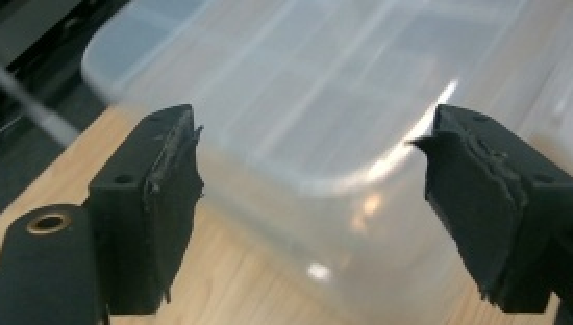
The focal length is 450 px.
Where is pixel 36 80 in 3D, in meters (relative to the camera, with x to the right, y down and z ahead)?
(-1.051, -0.346, 1.857)

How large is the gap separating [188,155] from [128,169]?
0.021m

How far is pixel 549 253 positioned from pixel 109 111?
0.474 meters

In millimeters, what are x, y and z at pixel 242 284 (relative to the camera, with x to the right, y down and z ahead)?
(-31, 85, 320)

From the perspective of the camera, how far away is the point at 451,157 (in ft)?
0.326

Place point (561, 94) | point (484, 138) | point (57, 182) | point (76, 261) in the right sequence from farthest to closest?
point (57, 182) → point (561, 94) → point (484, 138) → point (76, 261)

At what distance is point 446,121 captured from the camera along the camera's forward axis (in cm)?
10.3

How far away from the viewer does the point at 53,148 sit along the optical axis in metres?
1.552

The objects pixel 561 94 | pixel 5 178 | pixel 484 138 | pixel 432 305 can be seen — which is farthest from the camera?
pixel 5 178

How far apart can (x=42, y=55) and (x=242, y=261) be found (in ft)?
6.577

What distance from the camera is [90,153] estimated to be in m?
0.452

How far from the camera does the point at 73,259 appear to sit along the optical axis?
6.3 centimetres

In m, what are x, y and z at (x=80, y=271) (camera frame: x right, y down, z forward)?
(-0.028, 0.015, 0.061)

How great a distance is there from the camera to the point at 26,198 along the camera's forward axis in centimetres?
44.1

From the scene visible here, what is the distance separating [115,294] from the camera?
0.262ft

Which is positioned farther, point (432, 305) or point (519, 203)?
point (432, 305)

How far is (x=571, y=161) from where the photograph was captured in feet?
0.761

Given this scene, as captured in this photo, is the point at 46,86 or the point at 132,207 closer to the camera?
the point at 132,207

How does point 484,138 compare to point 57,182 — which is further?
point 57,182

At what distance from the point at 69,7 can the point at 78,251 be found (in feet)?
5.900

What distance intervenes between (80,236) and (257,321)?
252 mm

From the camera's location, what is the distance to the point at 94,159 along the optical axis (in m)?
0.445
